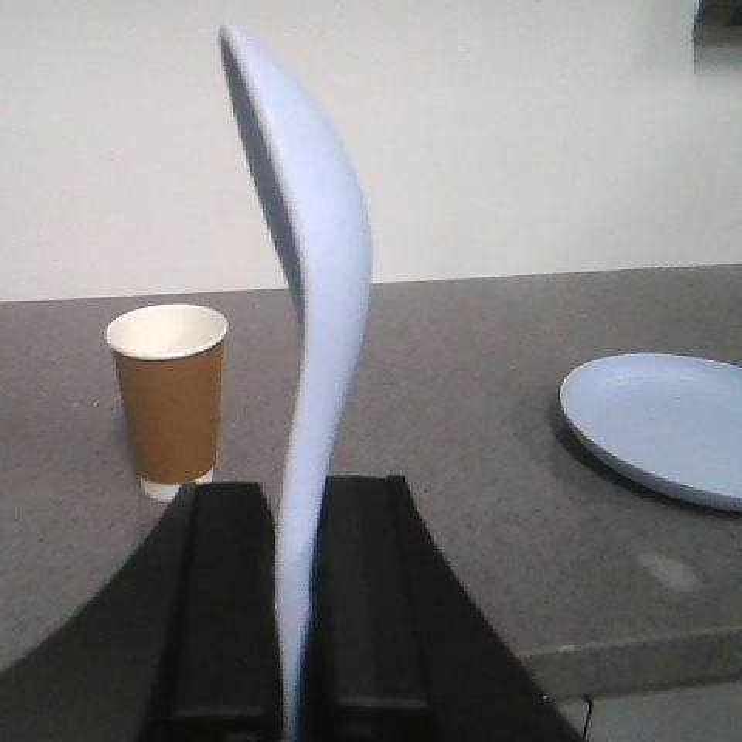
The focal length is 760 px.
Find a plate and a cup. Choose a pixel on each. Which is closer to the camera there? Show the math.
Plate: pixel (702, 432), depth ≈ 65.3 cm
Cup: pixel (183, 402), depth ≈ 54.0 cm
Comparison: 54.0 < 65.3
Closer to the camera: cup
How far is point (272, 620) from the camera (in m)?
0.090
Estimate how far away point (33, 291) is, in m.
0.944
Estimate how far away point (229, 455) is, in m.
0.639
